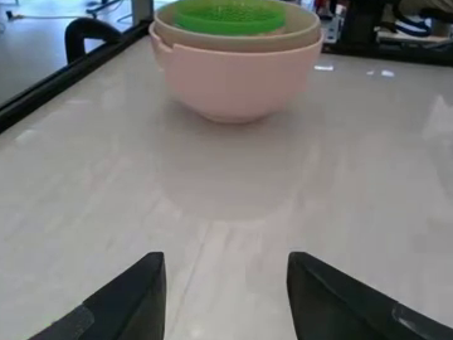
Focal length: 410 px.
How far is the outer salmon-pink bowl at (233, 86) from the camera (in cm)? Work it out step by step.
Physical size ≈ 14.6 cm
Edges: (164, 71), (305, 84)
Size in pixels = √((305 - 164)² + (84 - 71)²) = 142 px
Distance from the camera = focal length · physical size / size in pixels = 410 · 14.6 / 142 = 42.2 cm
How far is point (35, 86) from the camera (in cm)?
51.6
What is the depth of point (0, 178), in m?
0.377
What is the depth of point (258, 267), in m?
0.288
